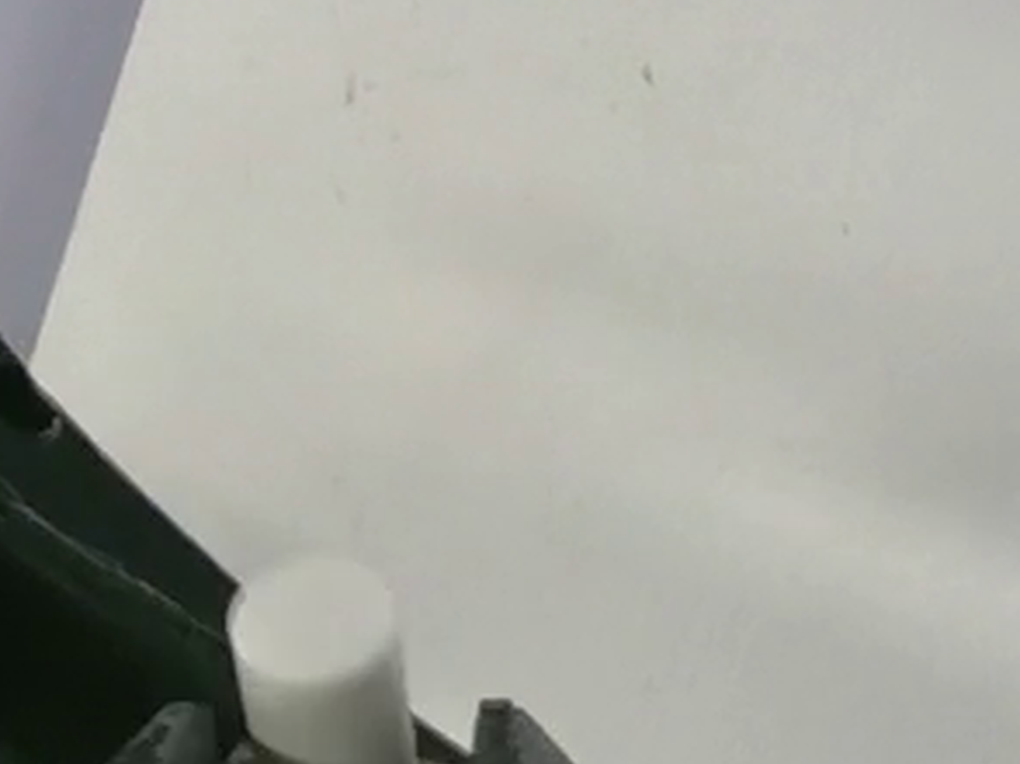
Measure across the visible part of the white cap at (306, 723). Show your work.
Actual size ≈ 1.5 cm
Edges: (251, 734), (407, 705)
Apparent size = √((407 − 251)² + (734 − 705)²) = 159 px
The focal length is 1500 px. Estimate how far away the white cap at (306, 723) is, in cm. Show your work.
Depth = focal length × actual size ÷ apparent size = 1500 × 1.5 ÷ 159 = 14.2 cm
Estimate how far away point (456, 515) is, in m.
0.470
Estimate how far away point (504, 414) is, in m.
0.462
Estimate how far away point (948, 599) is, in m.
0.353
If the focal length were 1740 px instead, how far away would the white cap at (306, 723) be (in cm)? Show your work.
Depth = focal length × actual size ÷ apparent size = 1740 × 1.5 ÷ 159 = 16.4 cm
